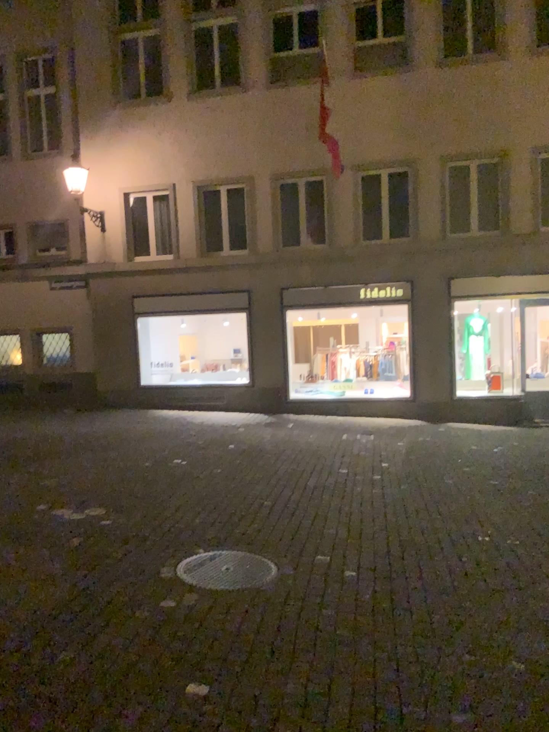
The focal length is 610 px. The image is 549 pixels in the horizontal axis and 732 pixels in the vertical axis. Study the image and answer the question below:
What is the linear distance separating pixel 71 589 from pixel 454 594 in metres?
2.54

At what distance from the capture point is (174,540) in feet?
15.7

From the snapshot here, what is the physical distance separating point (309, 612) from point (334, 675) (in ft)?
2.32

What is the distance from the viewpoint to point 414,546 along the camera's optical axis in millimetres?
4988

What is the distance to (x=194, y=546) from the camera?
186 inches

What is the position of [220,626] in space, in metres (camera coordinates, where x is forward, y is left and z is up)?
(3.62, 0.31, -1.59)

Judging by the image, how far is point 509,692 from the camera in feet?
9.84

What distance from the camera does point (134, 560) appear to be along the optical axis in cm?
442

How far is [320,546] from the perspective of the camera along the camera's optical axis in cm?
489

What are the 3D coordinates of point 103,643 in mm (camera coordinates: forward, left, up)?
(3352, 933, -1563)

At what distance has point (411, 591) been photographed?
4184mm

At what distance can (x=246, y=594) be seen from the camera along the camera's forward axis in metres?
4.06

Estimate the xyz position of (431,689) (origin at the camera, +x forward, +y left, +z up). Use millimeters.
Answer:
(3027, -784, -1638)

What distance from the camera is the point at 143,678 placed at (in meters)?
3.06
